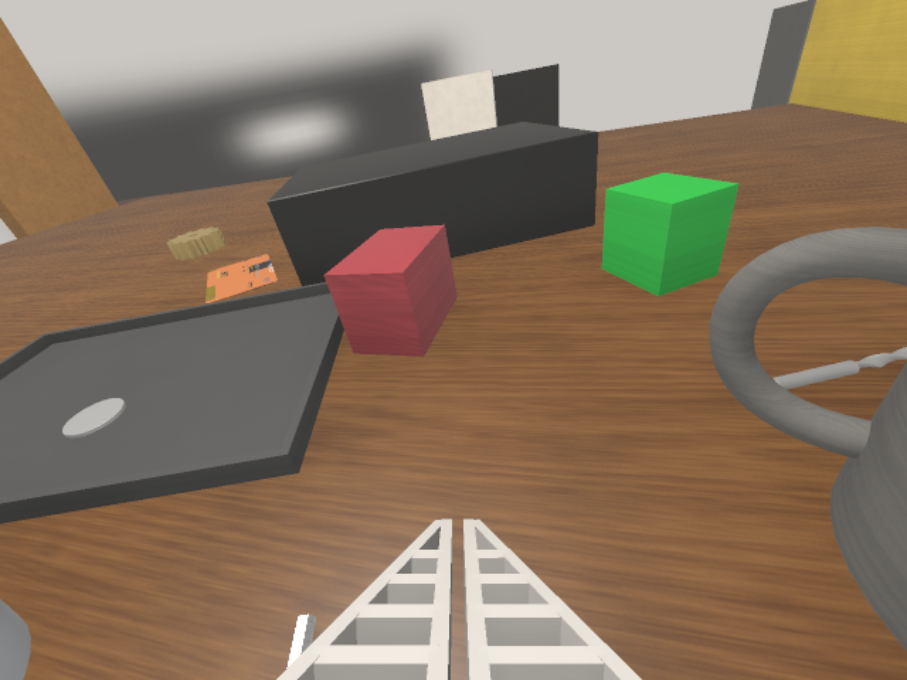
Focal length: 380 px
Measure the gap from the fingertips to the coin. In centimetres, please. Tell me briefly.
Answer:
Something like 18.5 centimetres.
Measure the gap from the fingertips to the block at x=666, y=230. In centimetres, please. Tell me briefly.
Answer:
Something like 16.1 centimetres.
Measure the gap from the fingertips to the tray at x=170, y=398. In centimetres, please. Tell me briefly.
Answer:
Something like 16.2 centimetres.
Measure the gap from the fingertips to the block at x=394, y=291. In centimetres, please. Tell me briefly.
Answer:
Something like 10.1 centimetres.
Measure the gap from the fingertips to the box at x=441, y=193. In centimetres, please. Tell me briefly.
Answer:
Something like 21.8 centimetres.
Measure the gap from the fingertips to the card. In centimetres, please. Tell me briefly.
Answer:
Something like 30.3 centimetres.
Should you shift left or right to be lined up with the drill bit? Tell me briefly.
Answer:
Easy: right.
